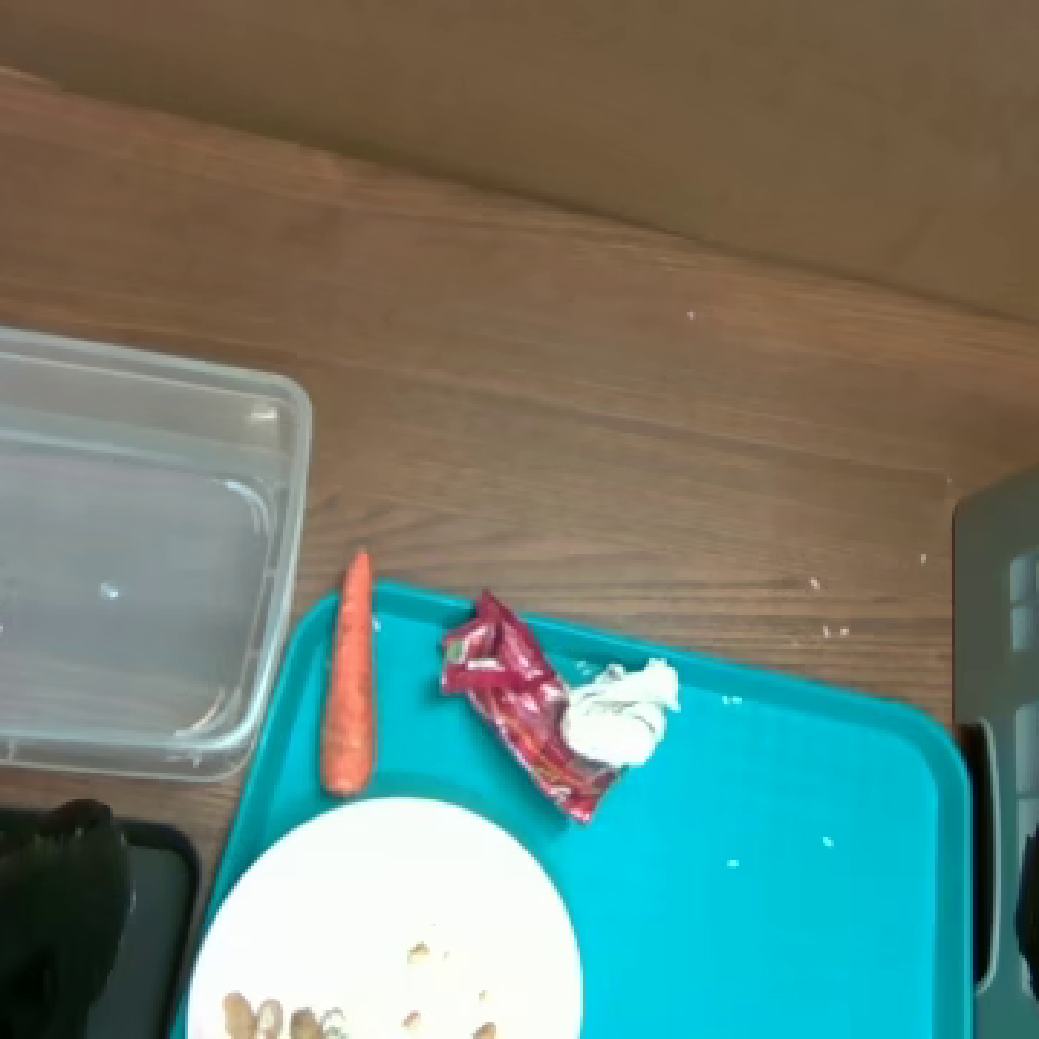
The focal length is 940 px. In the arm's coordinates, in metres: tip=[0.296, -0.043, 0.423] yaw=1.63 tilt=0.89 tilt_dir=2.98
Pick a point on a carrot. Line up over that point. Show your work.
Carrot: pixel (347, 748)
Where the gripper would land: (353, 903)
Gap right in the image ≈ -0.011 m
Gap up in the image ≈ 0.073 m
Image right, in the arm's axes = (cos(yaw), sin(yaw)) = (cos(1.63), sin(1.63)) = (-0.059, 0.998)
Image up, in the arm's axes = (-sin(yaw), cos(yaw)) = (-0.998, -0.059)
Move = gap right × image right + gap up × image up = -0.011 × (-0.059, 0.998) + 0.073 × (-0.998, -0.059) = (-0.072, -0.015) m
Target = tip + move = (0.296, -0.043) + (-0.072, -0.015) = (0.224, -0.058) m
Length of the move = √((-0.072)² + (-0.015)²) = 0.074 m
Lined up to begin with (within 0.02 m)? 0.074 ≥ 0.02, so no
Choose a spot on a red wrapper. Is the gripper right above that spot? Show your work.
Red wrapper: pixel (500, 673)
Where the gripper would land: (353, 903)
Gap right in the image ≈ 0.066 m
Gap up in the image ≈ 0.117 m
Image right, in the arm's axes = (cos(yaw), sin(yaw)) = (cos(1.63), sin(1.63)) = (-0.059, 0.998)
Image up, in the arm's axes = (-sin(yaw), cos(yaw)) = (-0.998, -0.059)
Move = gap right × image right + gap up × image up = 0.066 × (-0.059, 0.998) + 0.117 × (-0.998, -0.059) = (-0.121, 0.059) m
Target = tip + move = (0.296, -0.043) + (-0.121, 0.059) = (0.175, 0.016) m
Length of the move = √((-0.121)² + 0.059²) = 0.135 m
Lined up (within 0.02 m)? 0.135 ≥ 0.02, so no
